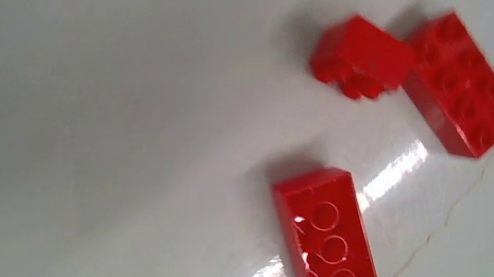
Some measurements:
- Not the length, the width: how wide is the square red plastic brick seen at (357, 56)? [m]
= 0.041
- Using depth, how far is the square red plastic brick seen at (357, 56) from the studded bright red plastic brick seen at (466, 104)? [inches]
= 2.5
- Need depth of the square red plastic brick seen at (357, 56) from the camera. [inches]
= 6.6
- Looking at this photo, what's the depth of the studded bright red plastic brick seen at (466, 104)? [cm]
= 18.9
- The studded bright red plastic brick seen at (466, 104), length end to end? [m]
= 0.064
